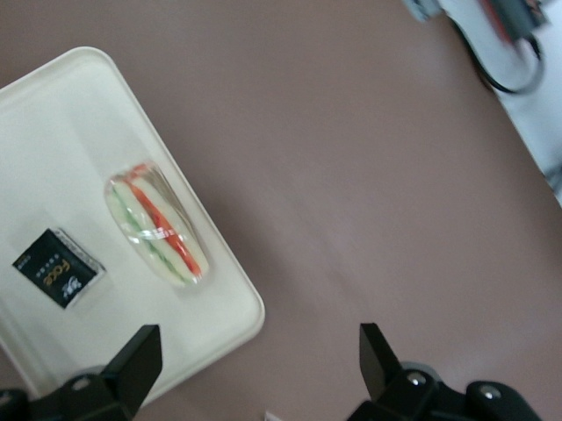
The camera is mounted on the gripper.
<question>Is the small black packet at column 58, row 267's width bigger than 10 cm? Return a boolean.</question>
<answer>False</answer>
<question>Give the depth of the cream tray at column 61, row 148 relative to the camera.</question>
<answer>~38.1 cm</answer>
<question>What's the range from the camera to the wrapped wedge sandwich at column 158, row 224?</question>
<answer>~34.4 cm</answer>
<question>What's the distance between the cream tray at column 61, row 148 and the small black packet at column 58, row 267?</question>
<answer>~13.5 cm</answer>
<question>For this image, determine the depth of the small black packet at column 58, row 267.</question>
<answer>~35.4 cm</answer>
